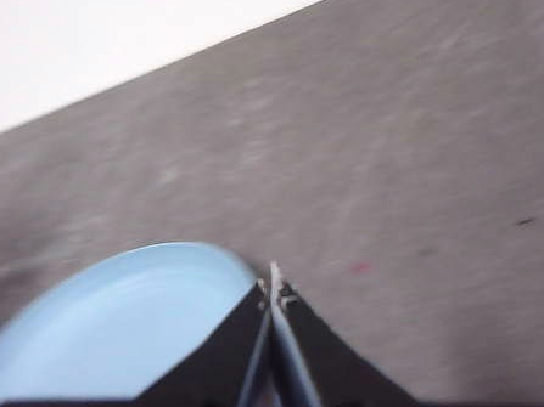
how about point column 88, row 376, is it farther than 0.4m from the camera
A) No
B) Yes
Answer: A
Distance, point column 88, row 376 to point column 425, row 261?
A) 0.136m
B) 0.201m
Answer: B
I want to know how far point column 73, row 287 is from the camera.
A) 0.121m
B) 0.367m
C) 0.069m
D) 0.211m
Answer: B
